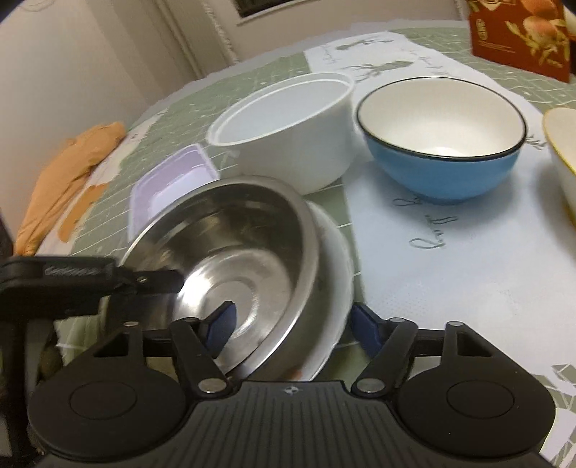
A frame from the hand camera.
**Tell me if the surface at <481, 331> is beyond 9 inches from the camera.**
nope

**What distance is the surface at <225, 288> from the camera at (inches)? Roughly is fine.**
Depth: 7 inches.

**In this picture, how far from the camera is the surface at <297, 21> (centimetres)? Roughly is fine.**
150 centimetres, roughly.

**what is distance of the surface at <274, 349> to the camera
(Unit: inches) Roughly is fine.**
Maybe 4 inches.

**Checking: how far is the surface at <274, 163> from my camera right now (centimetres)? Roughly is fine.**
Maybe 21 centimetres.

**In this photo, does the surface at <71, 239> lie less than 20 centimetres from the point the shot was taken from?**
nope

